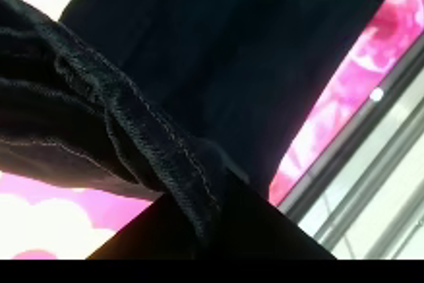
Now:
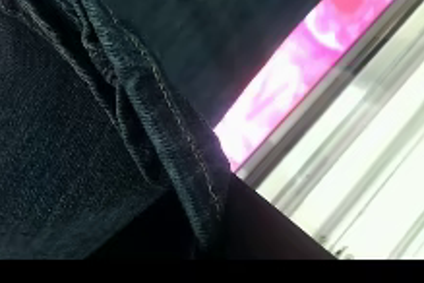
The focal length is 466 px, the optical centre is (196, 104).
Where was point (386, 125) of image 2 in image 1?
out of view
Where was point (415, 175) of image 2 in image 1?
out of view
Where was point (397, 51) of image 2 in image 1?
out of view
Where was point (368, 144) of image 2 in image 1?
out of view
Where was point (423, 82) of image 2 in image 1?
out of view
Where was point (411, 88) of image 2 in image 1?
out of view
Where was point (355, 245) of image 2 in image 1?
out of view
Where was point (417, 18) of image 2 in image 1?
out of view
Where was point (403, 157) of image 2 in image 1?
out of view
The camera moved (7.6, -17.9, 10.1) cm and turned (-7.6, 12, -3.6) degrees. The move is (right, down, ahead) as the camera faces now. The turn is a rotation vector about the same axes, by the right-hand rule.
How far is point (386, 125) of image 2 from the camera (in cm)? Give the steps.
Same point in image 1: out of view, so can't triangulate
Estimated depth ≈ 53.5 cm
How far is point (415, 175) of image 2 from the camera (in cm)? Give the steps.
Same point in image 1: out of view, so can't triangulate
Estimated depth ≈ 56.5 cm
